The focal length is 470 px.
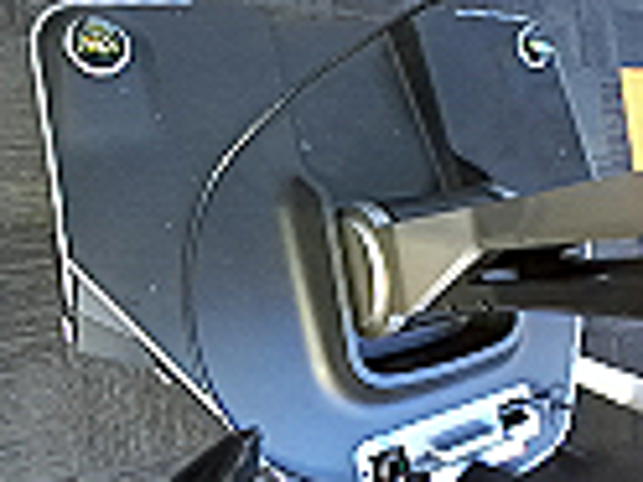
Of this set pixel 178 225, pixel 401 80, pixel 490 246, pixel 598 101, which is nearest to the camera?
pixel 490 246

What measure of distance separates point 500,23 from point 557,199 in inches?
19.01

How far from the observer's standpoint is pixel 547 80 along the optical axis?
648 millimetres

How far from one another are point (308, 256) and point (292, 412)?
0.466 feet

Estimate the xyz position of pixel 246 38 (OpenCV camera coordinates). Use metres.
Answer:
(-0.078, -0.209, 0.486)

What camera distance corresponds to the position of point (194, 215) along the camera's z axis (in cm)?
42.1

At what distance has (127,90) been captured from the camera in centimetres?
42.2

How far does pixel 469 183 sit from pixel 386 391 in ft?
0.859

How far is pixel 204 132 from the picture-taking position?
44.3cm

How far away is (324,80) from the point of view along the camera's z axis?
553 mm

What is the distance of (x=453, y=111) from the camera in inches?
22.52

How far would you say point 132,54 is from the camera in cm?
43.1

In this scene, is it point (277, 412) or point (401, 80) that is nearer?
point (277, 412)

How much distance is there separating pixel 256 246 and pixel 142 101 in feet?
0.551

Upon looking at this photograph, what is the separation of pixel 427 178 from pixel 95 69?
0.368m

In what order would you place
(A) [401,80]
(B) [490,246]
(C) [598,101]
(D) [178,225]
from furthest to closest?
(C) [598,101], (A) [401,80], (D) [178,225], (B) [490,246]

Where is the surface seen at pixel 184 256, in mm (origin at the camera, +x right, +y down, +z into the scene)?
(-121, 14, 409)

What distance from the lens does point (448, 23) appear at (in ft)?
1.983

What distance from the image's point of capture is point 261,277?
43.1cm

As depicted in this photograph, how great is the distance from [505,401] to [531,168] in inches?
11.53

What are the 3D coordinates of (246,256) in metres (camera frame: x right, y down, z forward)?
(-0.070, 0.015, 0.430)
